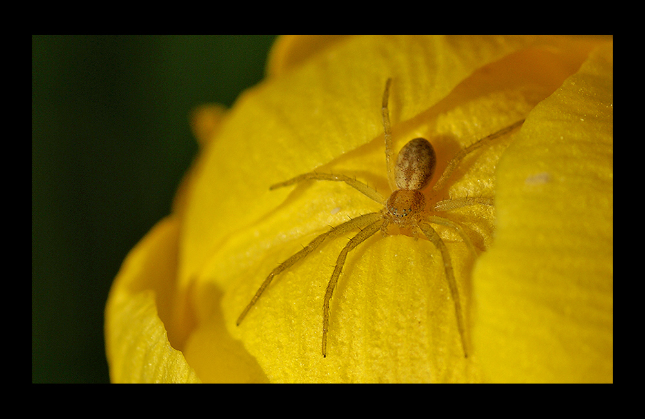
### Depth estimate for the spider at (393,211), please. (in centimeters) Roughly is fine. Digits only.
5

